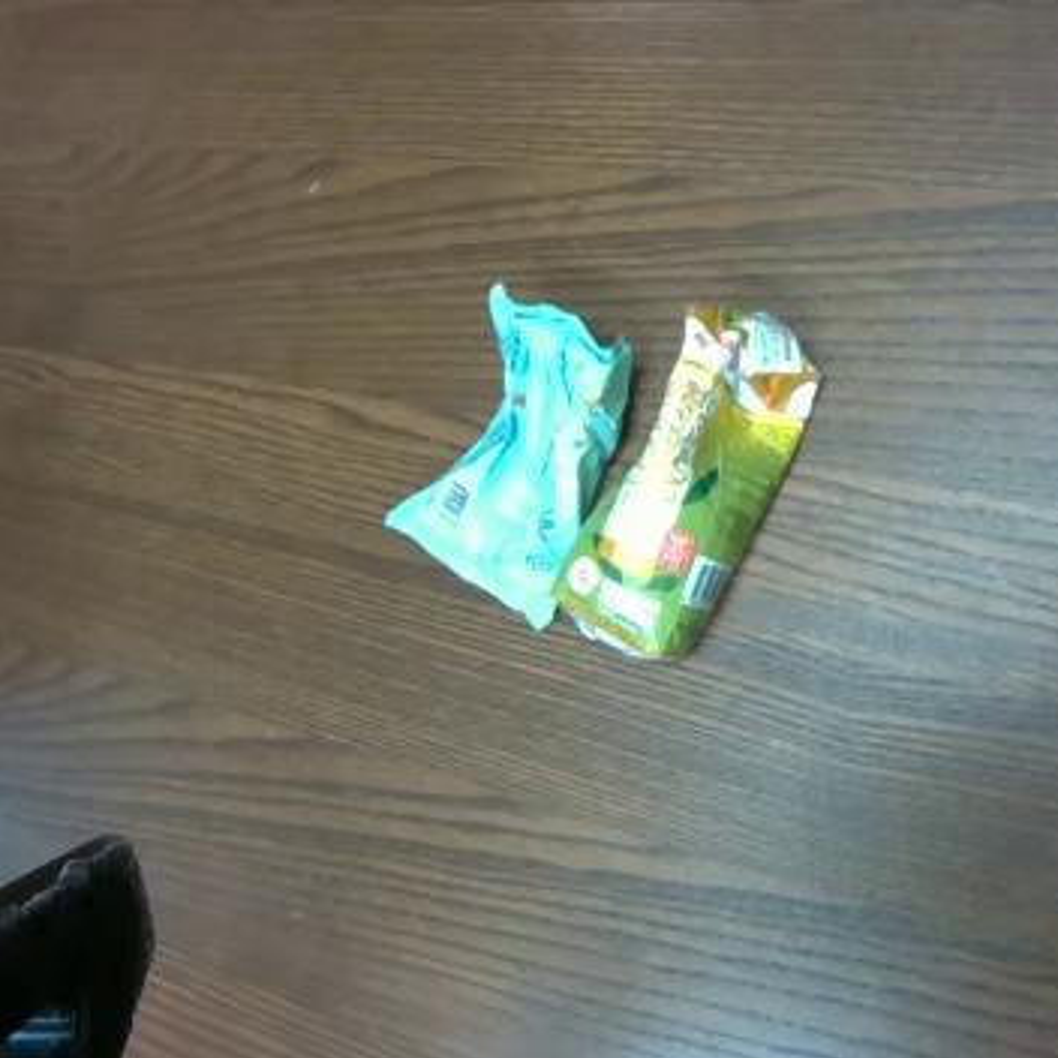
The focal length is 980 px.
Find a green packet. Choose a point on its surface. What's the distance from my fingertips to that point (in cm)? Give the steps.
Where the fingertips would meet: at (610, 894), depth ≈ 9.5 cm
Green packet: at (659, 551), depth ≈ 36.7 cm
Forward = object depth - fingertip depth = 36.7 - 9.5 = 27.2 cm
Right of the fingertips ≈ 1.8 cm
Down from the fingertips ≈ -2.9 cm
Distance = √(forward² + right² + down²) = √(27.2² + 1.8² + (-2.9)²) = 27.4 cm
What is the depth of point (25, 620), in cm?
53.1
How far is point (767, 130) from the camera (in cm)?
42.1
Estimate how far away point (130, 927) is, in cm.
9.3
